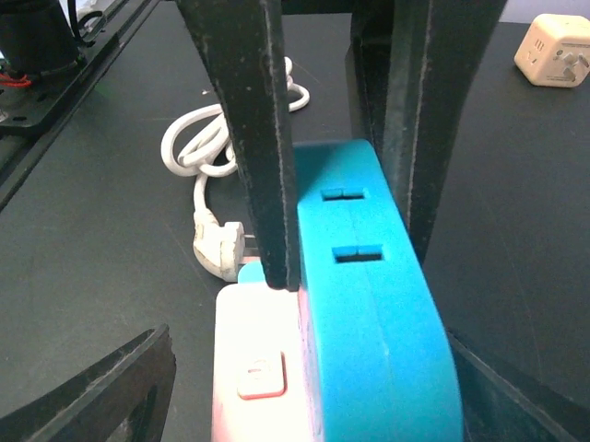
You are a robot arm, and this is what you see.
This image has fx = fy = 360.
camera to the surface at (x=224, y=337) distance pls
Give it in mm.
Estimated at 99mm.

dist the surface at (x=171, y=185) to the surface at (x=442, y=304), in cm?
That's roughly 20cm.

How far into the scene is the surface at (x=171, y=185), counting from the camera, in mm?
Depth: 269mm.

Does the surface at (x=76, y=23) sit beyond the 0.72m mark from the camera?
nope

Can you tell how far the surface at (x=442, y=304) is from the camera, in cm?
The depth is 21cm.

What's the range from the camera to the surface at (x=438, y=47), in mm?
Somewhere near 53mm.

